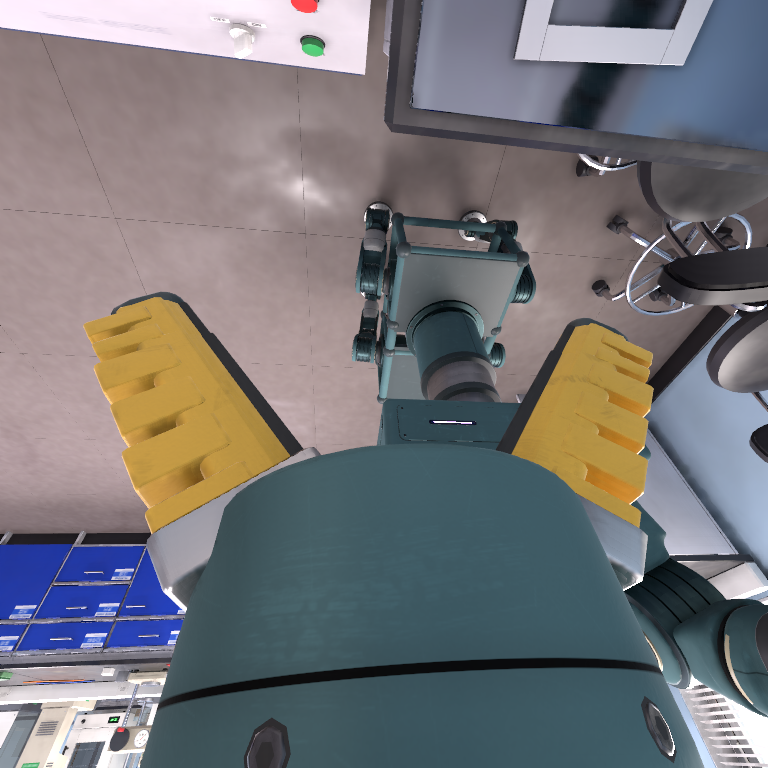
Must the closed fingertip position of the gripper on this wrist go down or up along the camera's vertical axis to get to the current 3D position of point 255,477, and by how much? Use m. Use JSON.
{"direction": "down", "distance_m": 0.028}

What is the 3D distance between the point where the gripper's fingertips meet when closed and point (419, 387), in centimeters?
94.4

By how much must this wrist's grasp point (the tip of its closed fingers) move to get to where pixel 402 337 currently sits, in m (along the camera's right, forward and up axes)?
(0.054, 0.922, 0.123)

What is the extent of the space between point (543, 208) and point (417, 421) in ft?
3.476

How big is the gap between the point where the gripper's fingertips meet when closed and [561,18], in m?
0.332

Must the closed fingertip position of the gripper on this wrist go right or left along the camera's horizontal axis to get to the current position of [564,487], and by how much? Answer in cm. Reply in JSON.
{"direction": "right", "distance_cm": 2.7}

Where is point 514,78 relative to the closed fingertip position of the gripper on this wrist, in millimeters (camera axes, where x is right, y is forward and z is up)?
(107, 175, 238)

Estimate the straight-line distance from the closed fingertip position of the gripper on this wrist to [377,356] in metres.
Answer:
0.923

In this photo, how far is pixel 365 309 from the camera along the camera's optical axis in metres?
1.252

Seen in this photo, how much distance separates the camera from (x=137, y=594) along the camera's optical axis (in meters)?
2.393

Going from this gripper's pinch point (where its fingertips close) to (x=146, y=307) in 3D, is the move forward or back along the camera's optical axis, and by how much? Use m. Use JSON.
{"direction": "back", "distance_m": 0.026}

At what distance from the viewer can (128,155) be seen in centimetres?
102.9

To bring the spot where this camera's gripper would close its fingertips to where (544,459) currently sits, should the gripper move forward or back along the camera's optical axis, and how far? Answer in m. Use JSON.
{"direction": "back", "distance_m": 0.048}

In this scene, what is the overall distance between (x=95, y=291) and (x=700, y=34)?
5.502ft

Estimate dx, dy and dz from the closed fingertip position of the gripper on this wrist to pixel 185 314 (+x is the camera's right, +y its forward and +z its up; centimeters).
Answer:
(-5.2, -2.3, 0.6)

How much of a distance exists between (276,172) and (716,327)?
70.95 inches

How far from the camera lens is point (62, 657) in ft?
6.992

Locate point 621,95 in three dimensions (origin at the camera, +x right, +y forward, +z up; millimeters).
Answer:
(202, 304, 246)

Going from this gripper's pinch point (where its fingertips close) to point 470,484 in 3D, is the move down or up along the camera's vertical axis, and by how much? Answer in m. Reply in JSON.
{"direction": "down", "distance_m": 0.025}

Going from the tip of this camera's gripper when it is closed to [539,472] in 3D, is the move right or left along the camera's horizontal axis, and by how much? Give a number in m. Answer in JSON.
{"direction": "right", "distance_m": 0.022}
